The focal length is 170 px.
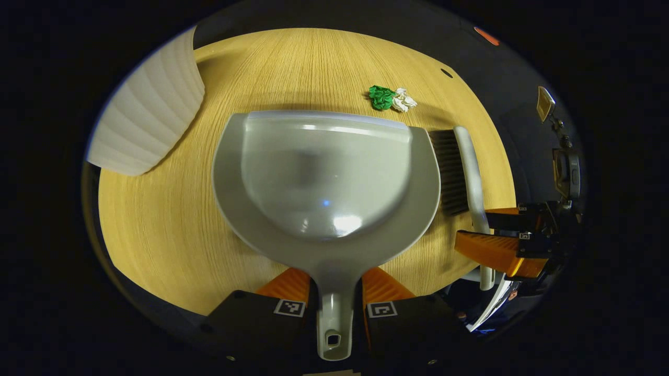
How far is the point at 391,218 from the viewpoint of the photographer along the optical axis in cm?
15.9

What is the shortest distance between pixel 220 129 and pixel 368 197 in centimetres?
19.5

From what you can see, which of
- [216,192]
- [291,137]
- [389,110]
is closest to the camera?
[216,192]

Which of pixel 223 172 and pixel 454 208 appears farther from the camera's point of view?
pixel 454 208

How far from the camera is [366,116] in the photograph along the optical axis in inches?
6.26

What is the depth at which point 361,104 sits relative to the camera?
0.204 meters

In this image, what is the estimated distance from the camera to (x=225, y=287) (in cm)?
13.5

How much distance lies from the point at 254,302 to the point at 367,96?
0.927ft

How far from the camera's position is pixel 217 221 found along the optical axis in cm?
14.6

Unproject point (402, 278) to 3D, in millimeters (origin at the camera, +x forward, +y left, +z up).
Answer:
(187, -96, -141)

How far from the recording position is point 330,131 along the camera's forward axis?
6.32 inches

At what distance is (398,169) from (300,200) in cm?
10.8

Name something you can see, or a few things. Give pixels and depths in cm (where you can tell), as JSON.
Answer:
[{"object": "grey dustpan", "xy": [324, 172], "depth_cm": 16.1}, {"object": "white ribbed garbage bin", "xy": [146, 120]}, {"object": "broom", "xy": [468, 167]}, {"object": "wooden desktop", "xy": [157, 230]}]

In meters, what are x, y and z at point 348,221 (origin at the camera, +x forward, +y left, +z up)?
(0.160, -0.014, -0.035)

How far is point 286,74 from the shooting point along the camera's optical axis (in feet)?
0.603

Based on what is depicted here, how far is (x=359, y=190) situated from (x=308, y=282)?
0.107 meters

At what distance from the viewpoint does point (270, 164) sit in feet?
0.503

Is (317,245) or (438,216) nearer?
(317,245)
